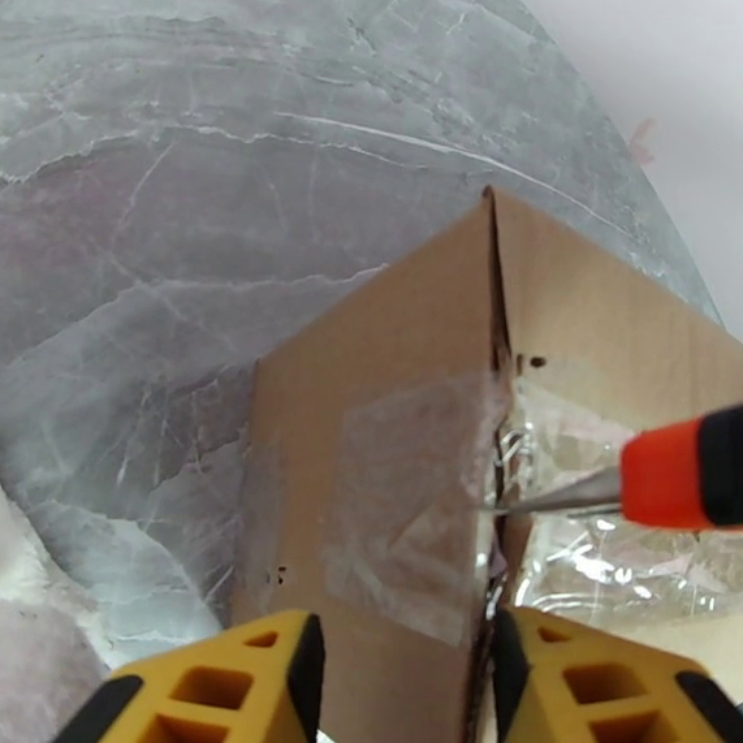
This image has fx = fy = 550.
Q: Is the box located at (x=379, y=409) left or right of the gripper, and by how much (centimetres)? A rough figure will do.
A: 1 to the left
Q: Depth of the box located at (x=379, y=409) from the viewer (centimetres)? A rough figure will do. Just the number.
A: 13
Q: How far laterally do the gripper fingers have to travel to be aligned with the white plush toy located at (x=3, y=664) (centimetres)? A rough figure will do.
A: 17 to the left
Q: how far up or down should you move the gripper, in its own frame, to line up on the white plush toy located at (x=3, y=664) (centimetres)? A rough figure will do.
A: 9 down
